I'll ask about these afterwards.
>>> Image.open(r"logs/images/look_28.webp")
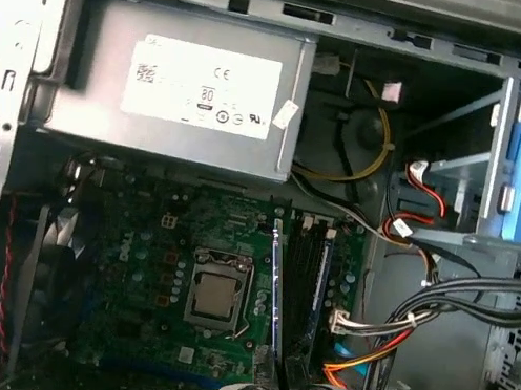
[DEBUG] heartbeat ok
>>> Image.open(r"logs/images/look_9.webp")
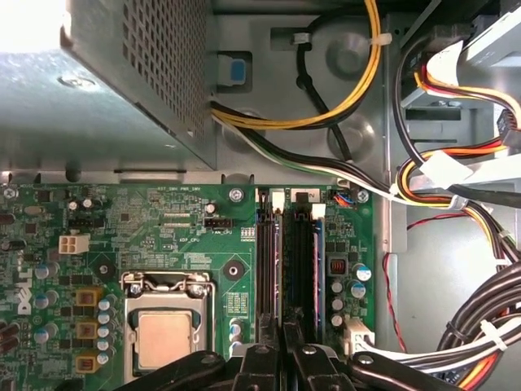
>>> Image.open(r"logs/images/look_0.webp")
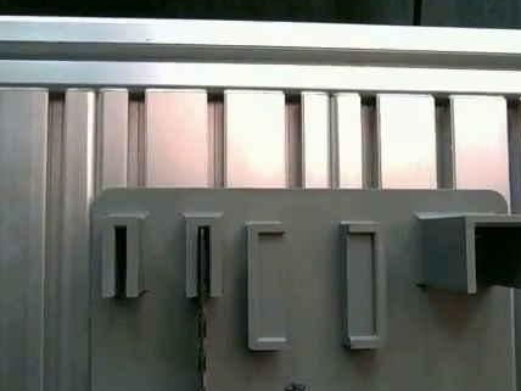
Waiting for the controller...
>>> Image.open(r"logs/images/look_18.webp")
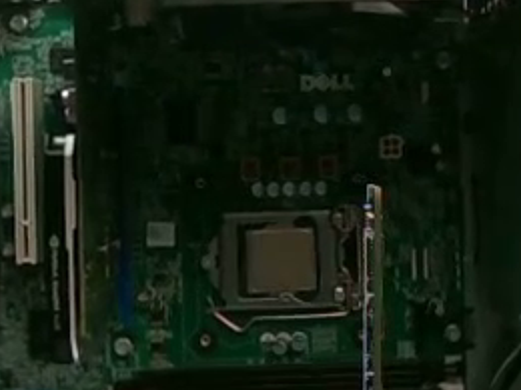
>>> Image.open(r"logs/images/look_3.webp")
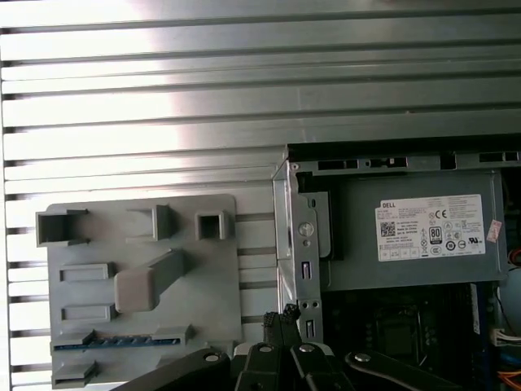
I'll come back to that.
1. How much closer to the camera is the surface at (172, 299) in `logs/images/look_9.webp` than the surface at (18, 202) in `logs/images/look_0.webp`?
4.4 centimetres
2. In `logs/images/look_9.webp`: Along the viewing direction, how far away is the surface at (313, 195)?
approximately 18.3 centimetres
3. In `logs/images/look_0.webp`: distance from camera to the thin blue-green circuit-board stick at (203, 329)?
approximately 21.7 centimetres
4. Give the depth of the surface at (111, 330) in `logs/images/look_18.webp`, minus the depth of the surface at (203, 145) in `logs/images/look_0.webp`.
14.6 centimetres
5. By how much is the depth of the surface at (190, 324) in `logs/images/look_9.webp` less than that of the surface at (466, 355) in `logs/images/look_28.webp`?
21.0 centimetres
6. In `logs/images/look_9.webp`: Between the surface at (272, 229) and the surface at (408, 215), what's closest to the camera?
the surface at (272, 229)
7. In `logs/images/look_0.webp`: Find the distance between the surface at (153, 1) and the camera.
approximately 107.2 centimetres
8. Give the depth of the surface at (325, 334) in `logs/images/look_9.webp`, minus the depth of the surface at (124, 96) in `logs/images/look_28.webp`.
-5.6 centimetres
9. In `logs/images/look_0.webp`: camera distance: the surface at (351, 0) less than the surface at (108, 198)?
no
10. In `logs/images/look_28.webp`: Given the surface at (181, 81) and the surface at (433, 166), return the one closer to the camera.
the surface at (181, 81)
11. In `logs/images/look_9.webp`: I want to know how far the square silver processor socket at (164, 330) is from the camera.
approximately 17.8 centimetres
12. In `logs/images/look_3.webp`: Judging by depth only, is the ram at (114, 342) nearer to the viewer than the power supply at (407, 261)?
no
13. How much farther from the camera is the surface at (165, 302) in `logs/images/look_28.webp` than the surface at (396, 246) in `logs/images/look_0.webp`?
10.1 centimetres
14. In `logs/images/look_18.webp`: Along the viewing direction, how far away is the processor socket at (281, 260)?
approximately 37.7 centimetres
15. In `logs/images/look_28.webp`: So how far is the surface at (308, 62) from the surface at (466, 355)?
approximately 32.4 centimetres
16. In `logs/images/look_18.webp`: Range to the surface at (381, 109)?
approximately 37.8 centimetres
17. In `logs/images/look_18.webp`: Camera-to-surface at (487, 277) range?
approximately 36.9 centimetres
